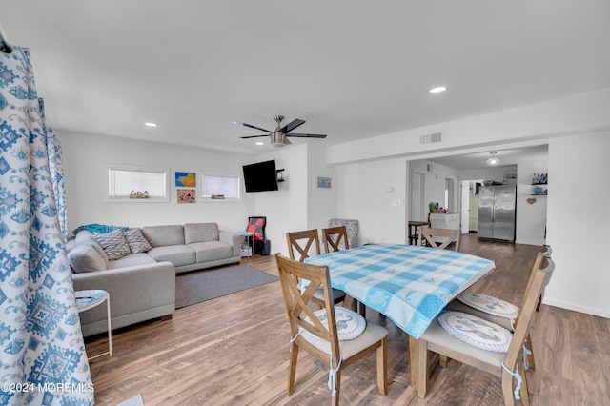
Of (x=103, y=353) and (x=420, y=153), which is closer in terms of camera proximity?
(x=103, y=353)

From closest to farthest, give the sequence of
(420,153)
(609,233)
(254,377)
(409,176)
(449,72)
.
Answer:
(254,377) < (449,72) < (609,233) < (420,153) < (409,176)

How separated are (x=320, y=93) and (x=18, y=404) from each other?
318 centimetres

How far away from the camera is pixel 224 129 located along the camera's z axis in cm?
405

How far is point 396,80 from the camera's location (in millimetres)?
2402

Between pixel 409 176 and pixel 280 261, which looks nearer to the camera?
pixel 280 261

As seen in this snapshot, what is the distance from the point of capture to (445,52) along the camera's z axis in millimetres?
1949

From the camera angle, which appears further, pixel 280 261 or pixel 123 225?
pixel 123 225

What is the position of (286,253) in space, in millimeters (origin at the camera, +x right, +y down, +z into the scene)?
(-416, 1121, 5555)

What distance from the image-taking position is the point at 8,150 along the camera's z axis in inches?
50.9

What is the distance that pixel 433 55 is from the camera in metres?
1.99

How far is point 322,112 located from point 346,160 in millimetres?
1899

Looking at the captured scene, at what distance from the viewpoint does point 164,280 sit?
106 inches

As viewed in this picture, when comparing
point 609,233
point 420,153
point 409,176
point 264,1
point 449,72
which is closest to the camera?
point 264,1

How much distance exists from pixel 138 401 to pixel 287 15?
8.79ft

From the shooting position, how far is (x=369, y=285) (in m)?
1.62

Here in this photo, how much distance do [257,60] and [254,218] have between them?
455 centimetres

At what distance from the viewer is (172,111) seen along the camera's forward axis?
328 centimetres

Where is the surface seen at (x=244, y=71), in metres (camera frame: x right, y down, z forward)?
(-0.55, -1.19, 2.25)

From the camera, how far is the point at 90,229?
4223mm

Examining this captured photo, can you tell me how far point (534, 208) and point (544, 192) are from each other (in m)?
0.51

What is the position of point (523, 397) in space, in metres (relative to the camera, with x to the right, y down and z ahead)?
(1.35, 1.21, 1.53)

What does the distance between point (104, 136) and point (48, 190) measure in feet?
12.5
